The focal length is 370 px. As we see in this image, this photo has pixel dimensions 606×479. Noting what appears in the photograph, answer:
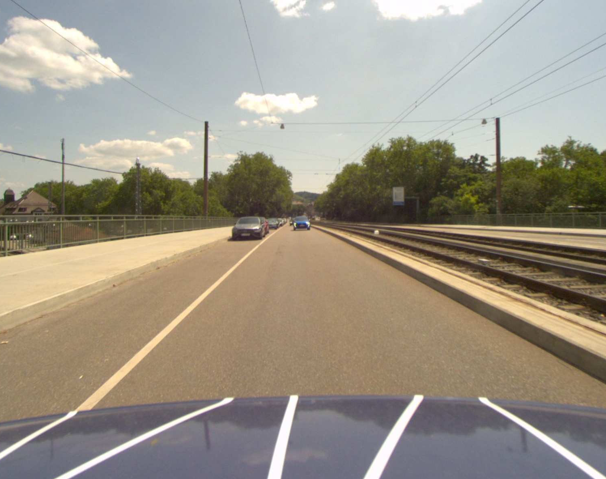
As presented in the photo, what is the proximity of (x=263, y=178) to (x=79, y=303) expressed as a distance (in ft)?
241

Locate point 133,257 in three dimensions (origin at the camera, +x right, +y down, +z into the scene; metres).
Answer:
(-5.67, 0.58, 12.28)

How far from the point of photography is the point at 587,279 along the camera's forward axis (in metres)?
7.80

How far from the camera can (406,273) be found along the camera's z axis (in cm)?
883

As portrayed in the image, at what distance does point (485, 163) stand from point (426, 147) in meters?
10.3

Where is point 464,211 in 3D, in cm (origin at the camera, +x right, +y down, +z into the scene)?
(2163, -382, 4969)

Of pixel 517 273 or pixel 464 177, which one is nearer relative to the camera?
pixel 517 273

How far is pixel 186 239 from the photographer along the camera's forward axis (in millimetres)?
20155

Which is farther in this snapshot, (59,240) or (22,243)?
(59,240)

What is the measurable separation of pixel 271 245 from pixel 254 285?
10544mm

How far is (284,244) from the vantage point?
62.5ft

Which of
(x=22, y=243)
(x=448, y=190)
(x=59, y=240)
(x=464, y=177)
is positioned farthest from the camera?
(x=448, y=190)

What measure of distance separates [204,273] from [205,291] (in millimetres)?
2499

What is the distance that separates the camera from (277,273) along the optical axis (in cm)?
1006

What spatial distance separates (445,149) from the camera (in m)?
60.2

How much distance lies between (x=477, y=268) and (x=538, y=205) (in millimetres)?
40576

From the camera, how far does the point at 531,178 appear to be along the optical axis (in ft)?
155

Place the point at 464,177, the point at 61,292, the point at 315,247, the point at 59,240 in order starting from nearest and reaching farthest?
the point at 61,292 < the point at 59,240 < the point at 315,247 < the point at 464,177

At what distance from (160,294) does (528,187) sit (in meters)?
48.4

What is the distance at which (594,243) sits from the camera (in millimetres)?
17989

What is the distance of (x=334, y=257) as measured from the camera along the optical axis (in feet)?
44.8

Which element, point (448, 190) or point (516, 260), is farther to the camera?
point (448, 190)

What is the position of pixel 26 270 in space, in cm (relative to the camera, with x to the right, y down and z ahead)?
(-700, 78, 925)
